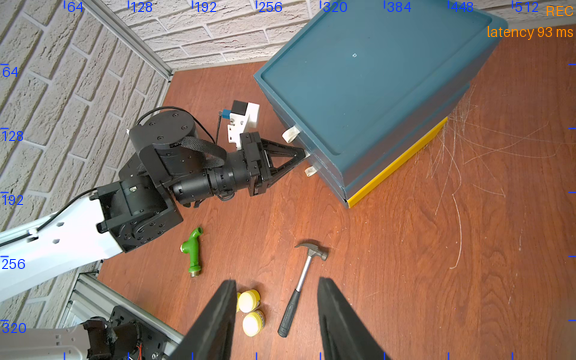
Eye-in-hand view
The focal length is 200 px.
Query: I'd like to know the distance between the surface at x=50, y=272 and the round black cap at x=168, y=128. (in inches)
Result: 7.6 inches
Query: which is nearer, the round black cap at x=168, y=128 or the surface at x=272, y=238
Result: the round black cap at x=168, y=128
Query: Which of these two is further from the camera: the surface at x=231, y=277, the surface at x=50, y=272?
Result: the surface at x=231, y=277
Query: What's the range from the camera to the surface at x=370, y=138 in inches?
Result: 7.9 inches
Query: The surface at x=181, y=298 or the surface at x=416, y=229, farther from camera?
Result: the surface at x=181, y=298
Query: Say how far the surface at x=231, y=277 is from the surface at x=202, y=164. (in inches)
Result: 11.3 inches
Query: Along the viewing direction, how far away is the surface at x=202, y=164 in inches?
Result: 10.6 inches
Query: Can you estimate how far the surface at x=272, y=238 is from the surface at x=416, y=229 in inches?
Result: 10.6 inches
